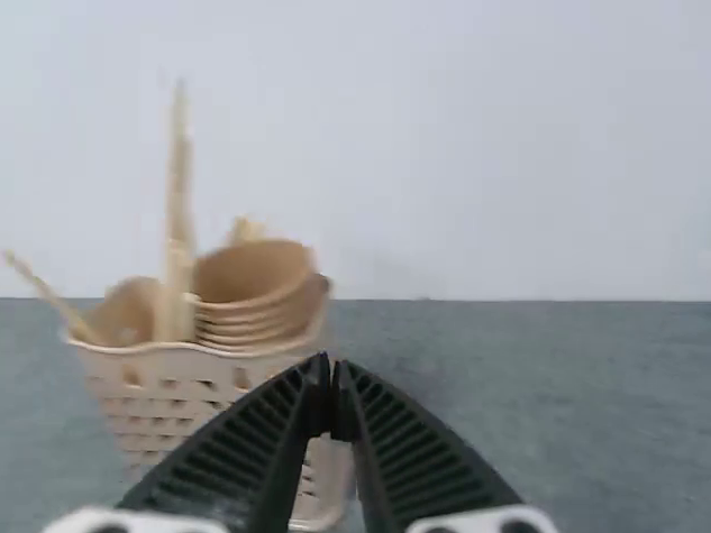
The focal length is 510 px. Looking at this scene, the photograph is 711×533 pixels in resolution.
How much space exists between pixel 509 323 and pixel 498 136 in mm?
185

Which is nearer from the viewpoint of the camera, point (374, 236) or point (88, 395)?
point (88, 395)

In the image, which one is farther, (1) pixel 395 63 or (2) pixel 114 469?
(1) pixel 395 63

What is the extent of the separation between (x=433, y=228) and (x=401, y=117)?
0.408ft

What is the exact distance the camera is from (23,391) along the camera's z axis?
1.627 ft

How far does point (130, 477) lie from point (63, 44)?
1.337 feet

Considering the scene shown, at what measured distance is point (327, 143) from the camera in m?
0.51

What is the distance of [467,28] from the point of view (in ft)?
1.44

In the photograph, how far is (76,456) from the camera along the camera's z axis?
41.6cm

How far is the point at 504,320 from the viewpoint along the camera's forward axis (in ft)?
1.68

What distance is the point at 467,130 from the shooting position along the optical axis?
485 millimetres

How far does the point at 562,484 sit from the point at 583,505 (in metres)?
0.02

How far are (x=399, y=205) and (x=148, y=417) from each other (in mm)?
321

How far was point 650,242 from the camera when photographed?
20.41 inches

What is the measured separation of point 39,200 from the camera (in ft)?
1.97

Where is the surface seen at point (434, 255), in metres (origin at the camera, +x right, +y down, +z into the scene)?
(0.088, -0.013, 0.563)

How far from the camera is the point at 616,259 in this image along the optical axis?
1.753 ft

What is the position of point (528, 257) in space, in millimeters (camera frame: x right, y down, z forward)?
(189, -10, 548)

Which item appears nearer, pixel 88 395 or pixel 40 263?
pixel 88 395

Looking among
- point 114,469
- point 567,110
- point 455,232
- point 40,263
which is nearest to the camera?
point 114,469

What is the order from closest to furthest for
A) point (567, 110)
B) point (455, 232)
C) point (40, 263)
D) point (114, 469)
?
point (114, 469) → point (567, 110) → point (455, 232) → point (40, 263)

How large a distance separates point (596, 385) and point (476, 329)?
0.396 feet

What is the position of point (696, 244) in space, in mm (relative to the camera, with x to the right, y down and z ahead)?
(349, -23, 512)
